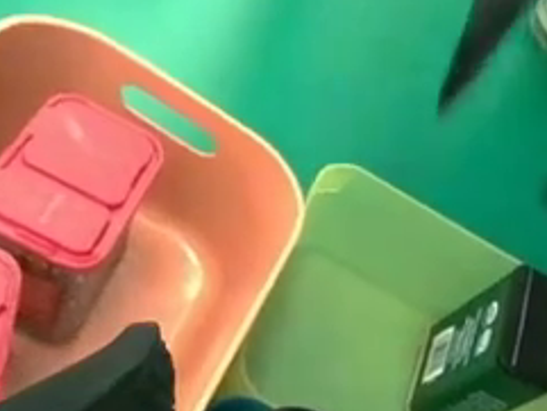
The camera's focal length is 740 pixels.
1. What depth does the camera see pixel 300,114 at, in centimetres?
44.5cm
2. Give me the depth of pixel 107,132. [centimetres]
28.6cm
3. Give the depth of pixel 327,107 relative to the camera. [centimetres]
45.6cm
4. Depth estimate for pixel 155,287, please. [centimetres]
35.2cm
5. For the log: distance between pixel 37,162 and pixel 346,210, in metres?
0.151m
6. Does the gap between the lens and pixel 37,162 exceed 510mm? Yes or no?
no
